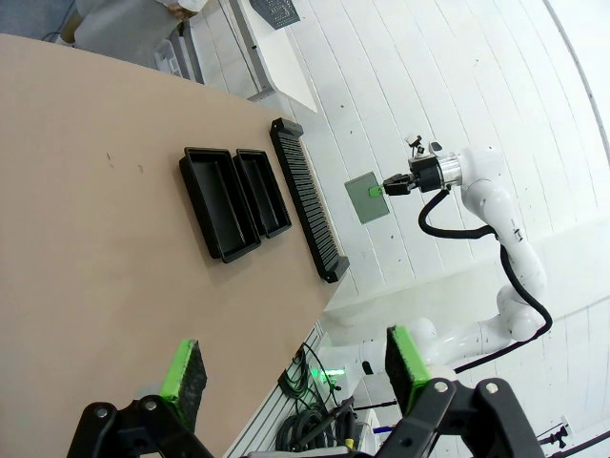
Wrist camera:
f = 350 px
Measured in 3D, the distance from the spot at pixel 453,275 to the spot at pixel 172,197 is one hundred eighty-seven centimetres.
The spot at pixel 493,337 appears at a camera distance of eighty-three centimetres.
Comparing the spot at pixel 345,301 and the spot at pixel 60,77, the more distant object is the spot at pixel 345,301.
The depth of the spot at pixel 453,275 is one hundred ninety-six centimetres.
Of the spot at pixel 463,279 and the spot at pixel 172,197, the more distant from the viewpoint is the spot at pixel 463,279.
